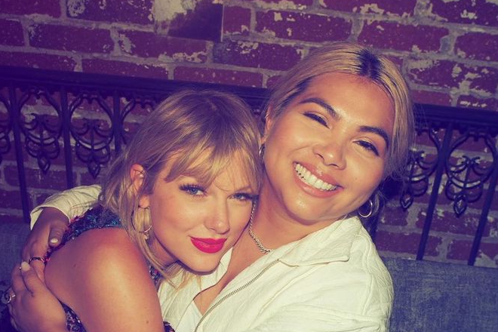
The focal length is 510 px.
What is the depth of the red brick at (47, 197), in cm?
256.8
